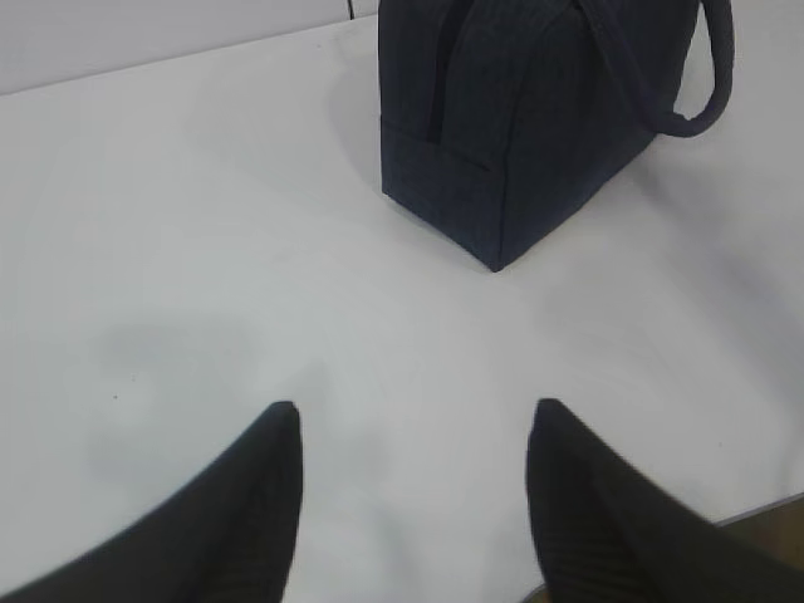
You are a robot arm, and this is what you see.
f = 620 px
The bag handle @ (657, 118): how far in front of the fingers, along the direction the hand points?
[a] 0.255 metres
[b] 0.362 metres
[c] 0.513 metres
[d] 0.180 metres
a
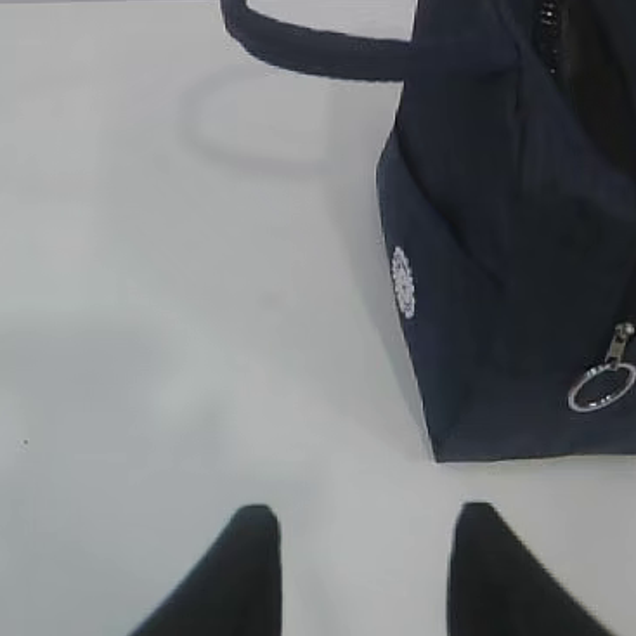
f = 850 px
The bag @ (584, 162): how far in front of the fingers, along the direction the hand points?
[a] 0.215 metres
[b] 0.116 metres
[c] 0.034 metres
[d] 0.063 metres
a
